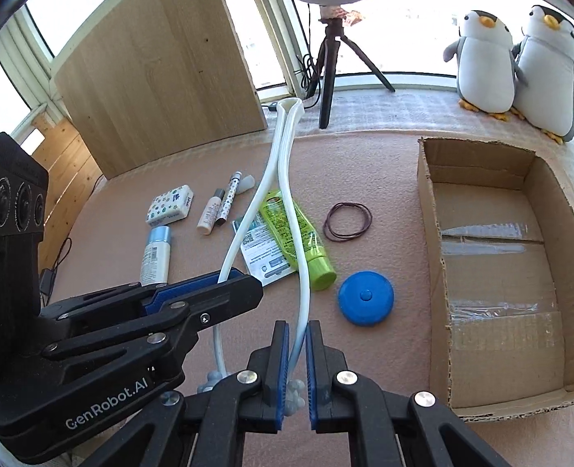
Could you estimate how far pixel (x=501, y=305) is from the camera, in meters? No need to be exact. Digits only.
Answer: 0.16
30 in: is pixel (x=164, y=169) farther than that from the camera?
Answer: No
